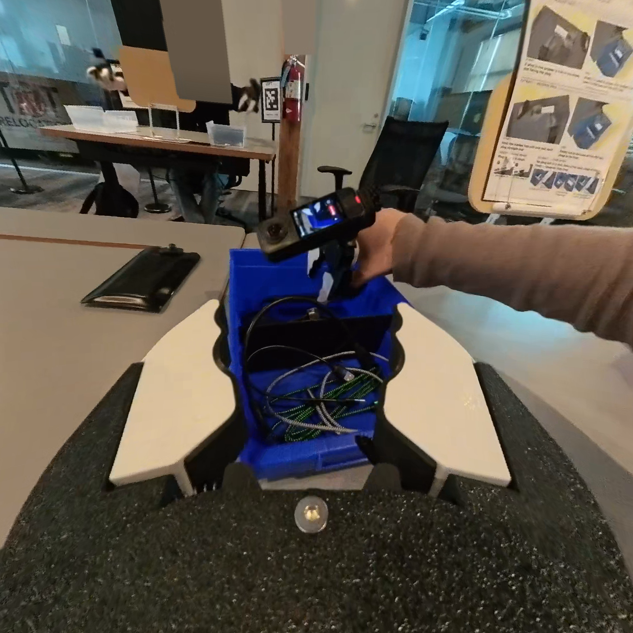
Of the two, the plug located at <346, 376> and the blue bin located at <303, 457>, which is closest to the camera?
blue bin

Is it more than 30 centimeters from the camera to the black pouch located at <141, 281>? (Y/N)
Y.

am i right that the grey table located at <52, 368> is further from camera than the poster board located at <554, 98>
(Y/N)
N.

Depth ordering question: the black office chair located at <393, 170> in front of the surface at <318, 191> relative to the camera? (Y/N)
Y.

